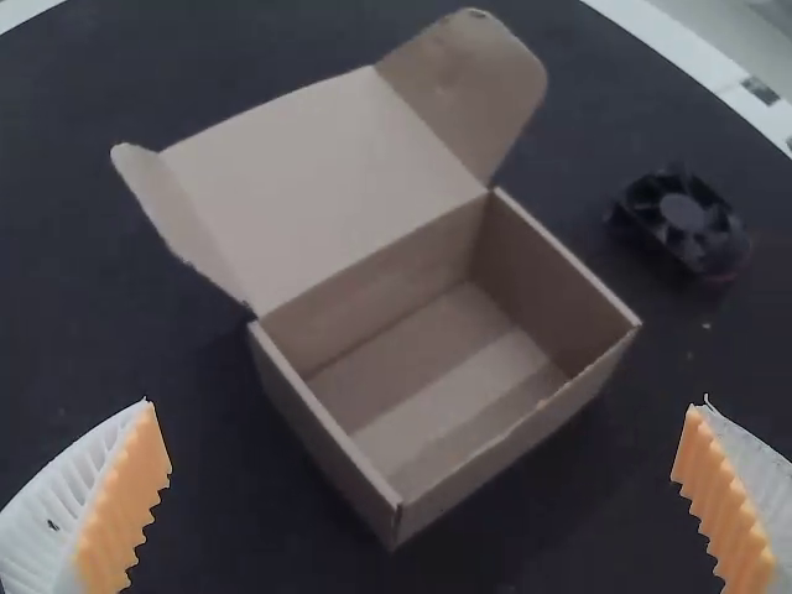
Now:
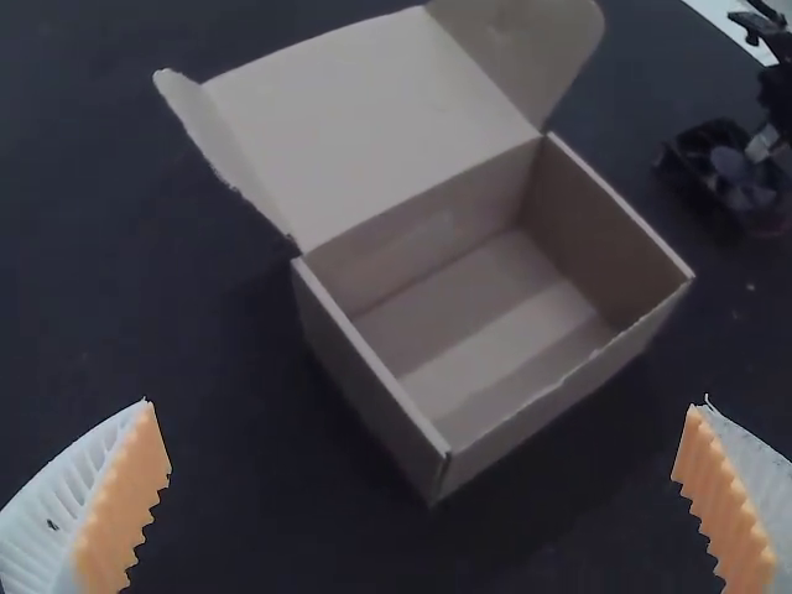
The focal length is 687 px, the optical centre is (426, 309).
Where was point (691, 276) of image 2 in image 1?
[637, 324]
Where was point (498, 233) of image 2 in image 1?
[451, 286]
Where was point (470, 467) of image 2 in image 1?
[425, 515]
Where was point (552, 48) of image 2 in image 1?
[497, 104]
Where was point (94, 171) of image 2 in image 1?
[64, 231]
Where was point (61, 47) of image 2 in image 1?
[30, 104]
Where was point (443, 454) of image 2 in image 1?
[395, 507]
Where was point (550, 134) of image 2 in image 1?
[496, 190]
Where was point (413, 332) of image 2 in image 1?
[370, 386]
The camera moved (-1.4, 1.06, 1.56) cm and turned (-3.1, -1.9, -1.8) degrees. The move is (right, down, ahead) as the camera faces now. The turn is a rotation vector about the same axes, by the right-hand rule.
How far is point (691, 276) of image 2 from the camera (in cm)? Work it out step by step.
Match in image 1: (637, 324)
Lens distortion: too large to triangulate
Depth ≈ 34.6 cm
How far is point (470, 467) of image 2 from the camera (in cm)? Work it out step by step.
Match in image 1: (425, 515)
Lens distortion: too large to triangulate
Depth ≈ 33.6 cm
